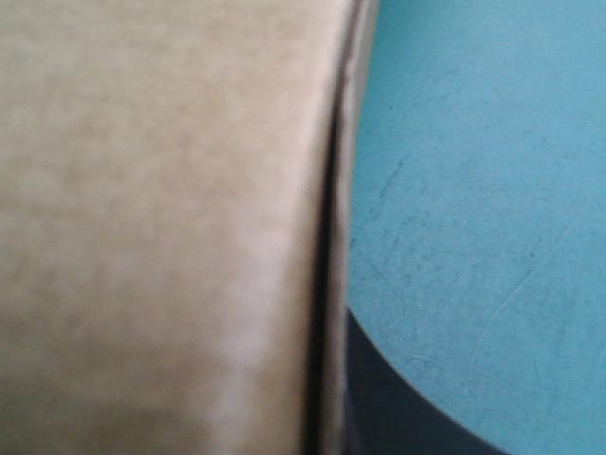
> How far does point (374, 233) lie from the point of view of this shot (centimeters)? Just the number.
24.1
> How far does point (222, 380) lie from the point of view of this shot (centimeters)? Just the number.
7.0
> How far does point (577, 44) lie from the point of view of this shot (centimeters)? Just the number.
29.2
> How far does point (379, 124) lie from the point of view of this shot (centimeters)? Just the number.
27.2
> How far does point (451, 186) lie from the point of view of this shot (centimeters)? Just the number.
25.1
